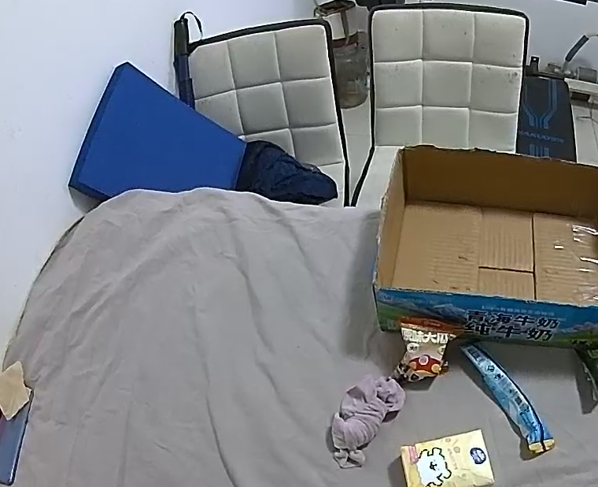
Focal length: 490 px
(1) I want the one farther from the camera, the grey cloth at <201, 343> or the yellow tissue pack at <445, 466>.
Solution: The grey cloth.
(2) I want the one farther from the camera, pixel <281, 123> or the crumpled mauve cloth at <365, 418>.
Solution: Pixel <281, 123>.
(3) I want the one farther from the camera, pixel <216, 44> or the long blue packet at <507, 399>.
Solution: Pixel <216, 44>.
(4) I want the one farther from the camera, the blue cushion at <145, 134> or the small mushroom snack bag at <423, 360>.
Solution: The blue cushion.
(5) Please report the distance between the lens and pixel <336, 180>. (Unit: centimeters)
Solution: ~126.9 cm.
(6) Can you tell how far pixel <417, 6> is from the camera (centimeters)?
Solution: ~106.7 cm.
